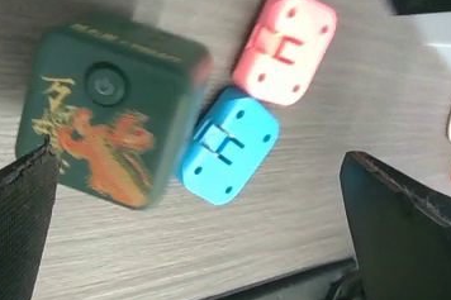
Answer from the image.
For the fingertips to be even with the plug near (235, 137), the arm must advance 3 inches.
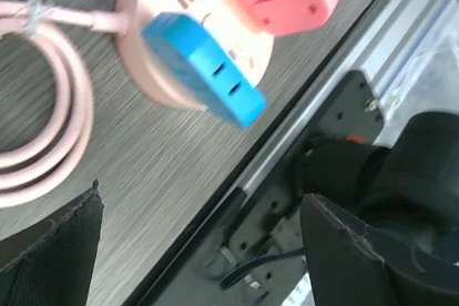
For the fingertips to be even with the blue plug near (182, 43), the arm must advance 3 inches.
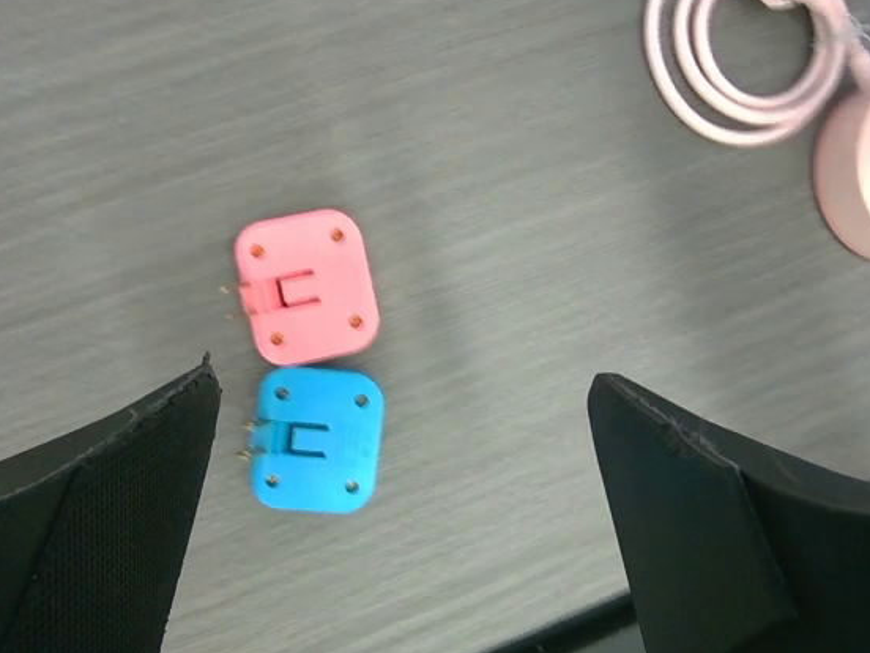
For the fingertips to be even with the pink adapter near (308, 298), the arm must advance 4 inches.
